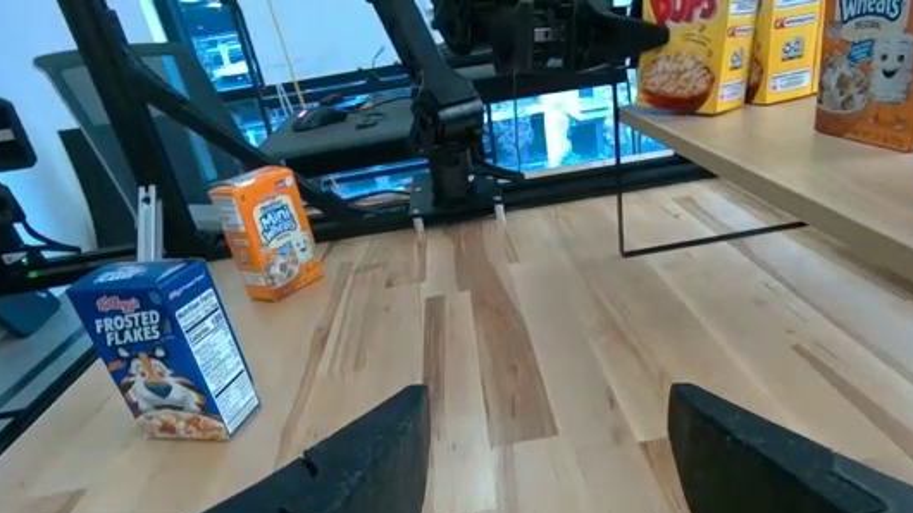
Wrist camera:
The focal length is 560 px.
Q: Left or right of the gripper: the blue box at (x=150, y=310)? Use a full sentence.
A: The blue box at (x=150, y=310) is positioned to the gripper's left.
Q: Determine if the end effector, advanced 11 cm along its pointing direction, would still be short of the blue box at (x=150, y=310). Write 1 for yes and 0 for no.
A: 1
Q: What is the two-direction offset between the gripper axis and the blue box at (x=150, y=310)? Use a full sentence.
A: The in-plane displacement from the gripper axis to the blue box at (x=150, y=310) amounts to 23.0 cm to the left and 6.6 cm down.
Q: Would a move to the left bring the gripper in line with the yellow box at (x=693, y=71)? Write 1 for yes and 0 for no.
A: 0
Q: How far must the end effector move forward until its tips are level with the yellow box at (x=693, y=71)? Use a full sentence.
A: Along where the gripper points, the separation between its tips and the yellow box at (x=693, y=71) is 36.2 cm.
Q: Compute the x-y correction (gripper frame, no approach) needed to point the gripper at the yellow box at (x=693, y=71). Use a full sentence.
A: To center the yellow box at (x=693, y=71) on the tool axis, the gripper moves 13.2 cm to the right and 7.7 cm up.
